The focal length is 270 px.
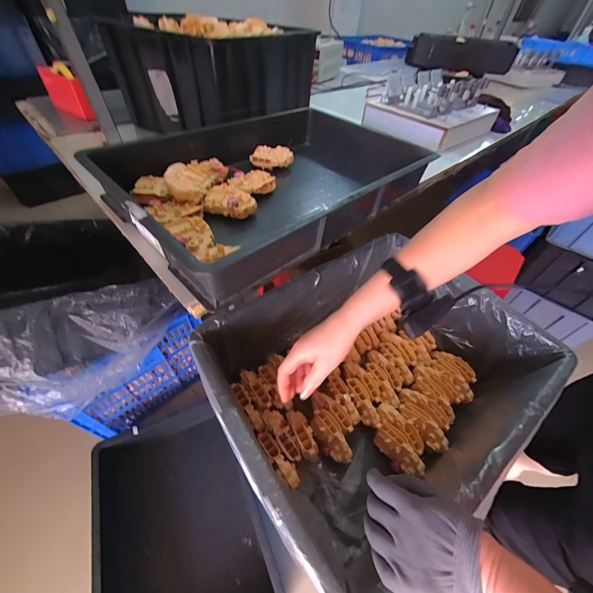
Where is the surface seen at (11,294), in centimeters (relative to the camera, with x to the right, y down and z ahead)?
(-89.4, -0.7, 84.8)

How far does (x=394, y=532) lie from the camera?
281 mm

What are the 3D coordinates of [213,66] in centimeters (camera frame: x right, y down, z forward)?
(-20.0, -55.8, 65.5)

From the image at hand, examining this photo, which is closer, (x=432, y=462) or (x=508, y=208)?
(x=508, y=208)

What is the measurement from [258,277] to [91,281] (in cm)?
95.2

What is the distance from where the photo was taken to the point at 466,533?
26.7 cm

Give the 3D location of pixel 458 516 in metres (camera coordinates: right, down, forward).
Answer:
(0.167, 0.226, 0.278)

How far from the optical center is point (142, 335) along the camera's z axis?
28.88 inches

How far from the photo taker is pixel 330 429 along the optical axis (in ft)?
1.673

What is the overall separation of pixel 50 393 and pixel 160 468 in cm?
45.0

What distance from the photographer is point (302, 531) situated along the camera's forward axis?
0.289 metres

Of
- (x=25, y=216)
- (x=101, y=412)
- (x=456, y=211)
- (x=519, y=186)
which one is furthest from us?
(x=25, y=216)

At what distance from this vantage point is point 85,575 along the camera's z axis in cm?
73.0

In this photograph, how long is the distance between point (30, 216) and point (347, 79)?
2.393m

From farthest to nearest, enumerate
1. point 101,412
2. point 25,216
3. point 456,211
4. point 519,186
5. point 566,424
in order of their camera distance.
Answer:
point 25,216, point 101,412, point 566,424, point 456,211, point 519,186

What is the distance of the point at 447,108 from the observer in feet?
3.115

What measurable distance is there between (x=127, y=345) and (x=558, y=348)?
92.2 cm

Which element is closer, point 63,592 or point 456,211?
point 456,211

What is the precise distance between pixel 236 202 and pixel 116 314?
1.409ft

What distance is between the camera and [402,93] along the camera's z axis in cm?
100.6

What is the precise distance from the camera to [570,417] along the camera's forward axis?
492 millimetres

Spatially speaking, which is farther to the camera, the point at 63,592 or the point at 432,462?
the point at 63,592

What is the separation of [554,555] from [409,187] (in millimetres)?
674
